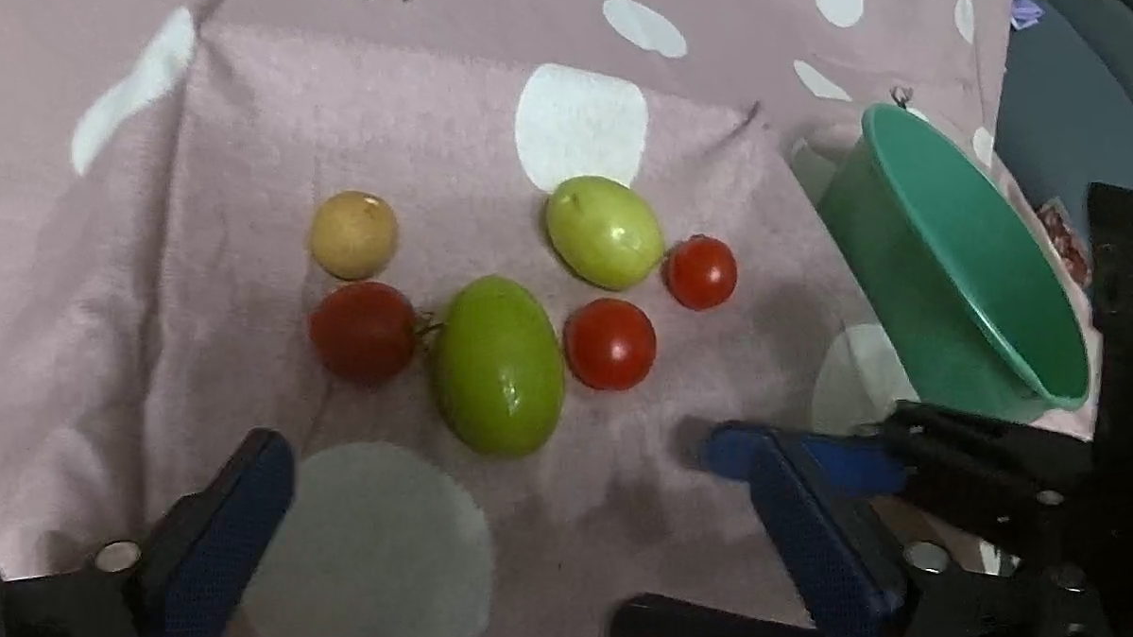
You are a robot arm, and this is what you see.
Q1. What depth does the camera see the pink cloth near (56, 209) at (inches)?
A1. 5.8 in

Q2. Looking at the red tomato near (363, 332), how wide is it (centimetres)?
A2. 3.0 cm

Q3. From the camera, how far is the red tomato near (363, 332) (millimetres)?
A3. 149 mm

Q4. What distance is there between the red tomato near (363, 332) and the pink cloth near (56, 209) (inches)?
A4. 4.7 in

